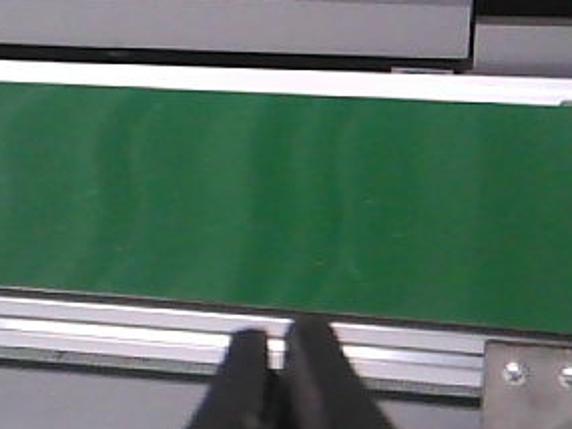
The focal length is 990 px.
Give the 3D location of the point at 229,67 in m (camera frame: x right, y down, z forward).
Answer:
(-0.037, -0.097, 0.642)

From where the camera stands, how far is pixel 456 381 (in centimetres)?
30.7

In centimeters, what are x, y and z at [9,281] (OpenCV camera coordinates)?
(-9.0, 2.2, 32.2)

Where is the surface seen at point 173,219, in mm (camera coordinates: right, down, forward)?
(-40, 2, 352)

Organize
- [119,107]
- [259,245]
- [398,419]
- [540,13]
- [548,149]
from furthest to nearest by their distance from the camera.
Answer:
[540,13], [119,107], [548,149], [398,419], [259,245]

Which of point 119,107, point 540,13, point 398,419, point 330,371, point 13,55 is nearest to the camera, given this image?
point 330,371

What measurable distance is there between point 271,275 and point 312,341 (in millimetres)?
214

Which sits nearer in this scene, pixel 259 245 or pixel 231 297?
pixel 231 297

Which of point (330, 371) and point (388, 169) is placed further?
point (388, 169)

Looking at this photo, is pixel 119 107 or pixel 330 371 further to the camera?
pixel 119 107

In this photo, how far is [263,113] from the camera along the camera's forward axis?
0.419m

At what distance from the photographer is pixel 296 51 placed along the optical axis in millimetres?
634

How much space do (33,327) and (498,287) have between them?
0.150 metres

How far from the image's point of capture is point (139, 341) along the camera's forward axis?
0.319 meters

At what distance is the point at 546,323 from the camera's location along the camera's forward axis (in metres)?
0.299

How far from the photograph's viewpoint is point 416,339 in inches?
11.92

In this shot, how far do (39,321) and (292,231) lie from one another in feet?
0.293

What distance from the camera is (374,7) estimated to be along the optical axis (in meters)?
0.608

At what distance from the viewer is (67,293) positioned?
317 millimetres

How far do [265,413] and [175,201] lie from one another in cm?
27.3

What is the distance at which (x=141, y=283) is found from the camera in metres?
0.320

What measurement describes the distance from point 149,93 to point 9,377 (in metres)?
0.135

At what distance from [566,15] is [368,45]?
0.124 metres
